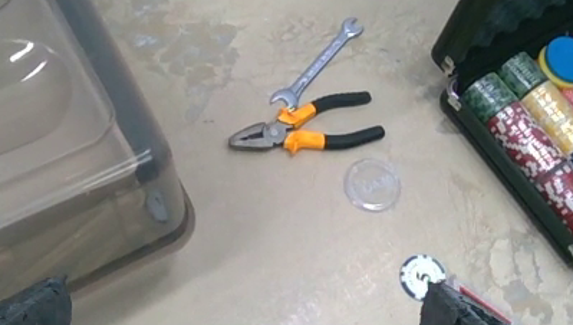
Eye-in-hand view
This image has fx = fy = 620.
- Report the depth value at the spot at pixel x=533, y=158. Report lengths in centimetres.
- 54.6 cm
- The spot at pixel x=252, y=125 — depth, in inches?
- 22.2 in
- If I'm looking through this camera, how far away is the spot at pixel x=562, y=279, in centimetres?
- 54.8 cm
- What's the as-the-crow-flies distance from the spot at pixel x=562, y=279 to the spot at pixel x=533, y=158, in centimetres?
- 11.1 cm
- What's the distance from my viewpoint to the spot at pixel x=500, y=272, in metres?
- 0.541 m
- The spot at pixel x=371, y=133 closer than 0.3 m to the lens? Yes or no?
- no
